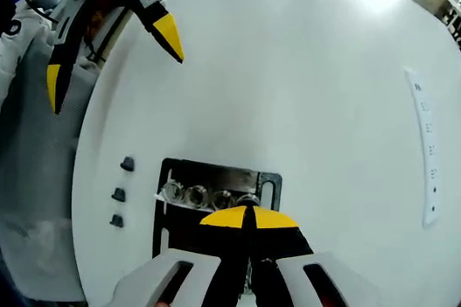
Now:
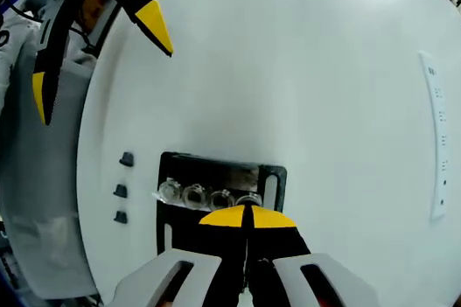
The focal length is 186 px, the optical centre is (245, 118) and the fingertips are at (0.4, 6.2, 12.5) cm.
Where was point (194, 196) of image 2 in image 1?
[196, 196]
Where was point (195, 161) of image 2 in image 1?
[199, 163]
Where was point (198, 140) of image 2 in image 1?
[198, 147]
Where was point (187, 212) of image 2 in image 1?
[188, 213]
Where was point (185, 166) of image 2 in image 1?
[189, 168]
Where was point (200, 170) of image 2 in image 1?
[204, 172]
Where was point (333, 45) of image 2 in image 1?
[326, 62]
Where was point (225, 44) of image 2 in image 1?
[226, 58]
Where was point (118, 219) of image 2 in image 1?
[114, 222]
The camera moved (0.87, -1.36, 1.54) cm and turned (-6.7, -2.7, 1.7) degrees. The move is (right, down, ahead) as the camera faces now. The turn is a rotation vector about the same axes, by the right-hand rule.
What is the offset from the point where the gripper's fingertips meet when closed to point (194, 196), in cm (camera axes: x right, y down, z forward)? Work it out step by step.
Same point in image 1: (196, 196)
Lens distortion: small
Corrected for the turn = (196, 196) rotated by (6.7, 2.7, -1.7) degrees = (209, 172)
Disparity in y = 172 − 196 = -24 px
Pixels from centre = 172 − 118 = 54 px
Depth = (focal length × move down − pixels from centre × move ahead) / disparity = (186 × (-1.36) − 54 × 1.54) / (-24) = (-252.96 − 83.16) / (-24) = -336.12 / (-24) = 14.0 cm
Right of the camera ≈ -4.2 cm
Down from the camera ≈ 6.4 cm
Offset = (right, down, depth) − fingertips = (-4.2, 6.4, 14.0) − (0.4, 6.2, 12.5) = (-4.6, 0.2, 1.5) cm
Between the fingers? maybe
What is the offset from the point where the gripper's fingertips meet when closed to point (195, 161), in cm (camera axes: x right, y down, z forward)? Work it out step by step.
Same point in image 1: (199, 163)
Lens distortion: small
Corrected for the turn = (199, 163) rotated by (6.7, 2.7, -1.7) degrees = (210, 141)
Disparity in y = 141 − 161 = -20 px
Pixels from centre = 141 − 118 = 23 px
Depth = (focal length × move down − pixels from centre × move ahead) / disparity = (186 × (-1.36) − 23 × 1.54) / (-20) = (-252.96 − 35.42) / (-20) = -288.38 / (-20) = 14.4 cm
Right of the camera = (x − centre x) × depth / focal length = (195 − 245) × 14.4 / 186 = -3.9 cm
Down from the camera = (y − centre y) × depth / focal length = (161 − 118) × 14.4 / 186 = 3.3 cm
Offset = (right, down, depth) − fingertips = (-3.9, 3.3, 14.4) − (0.4, 6.2, 12.5) = (-4.3, -2.9, 1.9) cm
Between the fingers? no
